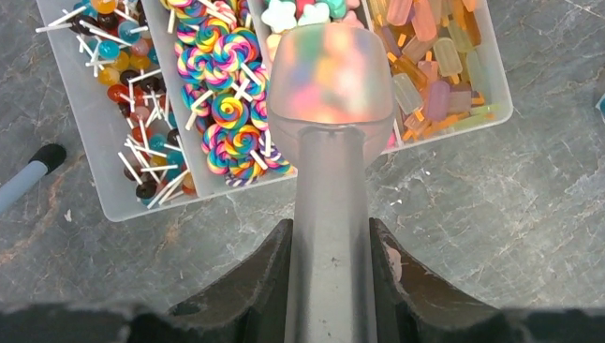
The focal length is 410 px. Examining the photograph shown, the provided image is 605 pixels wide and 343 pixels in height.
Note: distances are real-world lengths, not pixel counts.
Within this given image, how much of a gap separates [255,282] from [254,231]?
0.834 ft

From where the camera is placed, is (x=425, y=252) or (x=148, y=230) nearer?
(x=425, y=252)

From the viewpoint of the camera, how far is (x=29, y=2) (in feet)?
1.168

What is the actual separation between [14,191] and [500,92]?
13.60 inches

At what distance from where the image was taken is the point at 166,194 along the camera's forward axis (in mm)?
319

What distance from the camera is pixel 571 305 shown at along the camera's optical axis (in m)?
0.299

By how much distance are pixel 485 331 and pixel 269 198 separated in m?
0.303

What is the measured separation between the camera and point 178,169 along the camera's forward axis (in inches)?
13.09

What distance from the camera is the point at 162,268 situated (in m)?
0.360

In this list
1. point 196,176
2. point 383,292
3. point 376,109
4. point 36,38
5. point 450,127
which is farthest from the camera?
point 36,38

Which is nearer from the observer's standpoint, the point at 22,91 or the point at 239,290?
the point at 239,290

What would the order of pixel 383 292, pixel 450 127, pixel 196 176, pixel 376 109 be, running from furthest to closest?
pixel 196 176 → pixel 450 127 → pixel 376 109 → pixel 383 292

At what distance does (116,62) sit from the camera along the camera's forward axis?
1.056ft

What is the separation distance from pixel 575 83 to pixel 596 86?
1.5cm

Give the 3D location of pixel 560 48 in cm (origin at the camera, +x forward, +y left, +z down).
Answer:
(28.2, -19.0, -9.1)

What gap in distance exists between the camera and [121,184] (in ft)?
1.045

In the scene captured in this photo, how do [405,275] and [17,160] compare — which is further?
[17,160]

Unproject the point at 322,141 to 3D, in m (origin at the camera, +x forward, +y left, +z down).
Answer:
(0.144, -0.007, -0.011)

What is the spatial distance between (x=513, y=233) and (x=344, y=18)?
0.207m

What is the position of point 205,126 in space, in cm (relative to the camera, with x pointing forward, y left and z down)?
(30.7, 7.1, -3.3)

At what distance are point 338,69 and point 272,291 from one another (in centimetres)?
9.0

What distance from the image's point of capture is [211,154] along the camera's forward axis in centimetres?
30.4

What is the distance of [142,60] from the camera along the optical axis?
0.324 m
